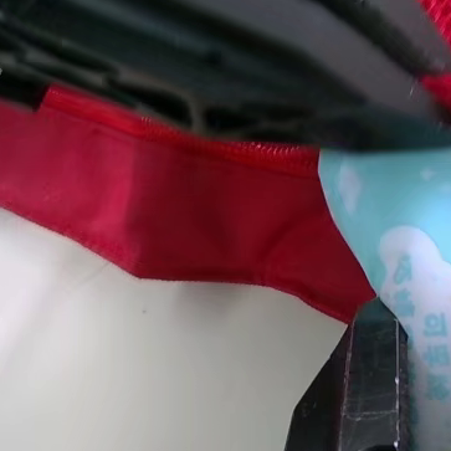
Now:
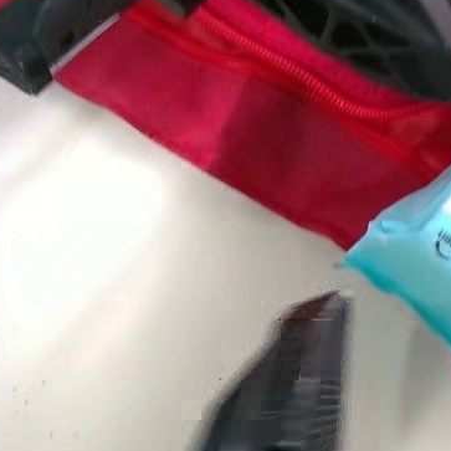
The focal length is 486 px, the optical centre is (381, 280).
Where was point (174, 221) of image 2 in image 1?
[82, 369]
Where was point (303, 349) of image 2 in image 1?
on the gripper
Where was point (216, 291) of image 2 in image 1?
out of view
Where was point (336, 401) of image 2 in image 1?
on the gripper
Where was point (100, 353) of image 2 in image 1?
out of view
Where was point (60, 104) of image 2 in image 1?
out of view
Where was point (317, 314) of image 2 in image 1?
on the gripper
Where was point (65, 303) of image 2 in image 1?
out of view
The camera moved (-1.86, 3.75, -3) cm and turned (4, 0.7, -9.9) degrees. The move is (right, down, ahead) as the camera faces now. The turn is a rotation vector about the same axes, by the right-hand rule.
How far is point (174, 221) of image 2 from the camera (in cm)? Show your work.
Match in image 1: (82, 369)
Lens distortion: too large to triangulate
Estimated depth ≈ 15.6 cm
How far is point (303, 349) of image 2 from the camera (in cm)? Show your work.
Match in image 1: it moves with the camera, so can't triangulate
Estimated depth ≈ 7.2 cm
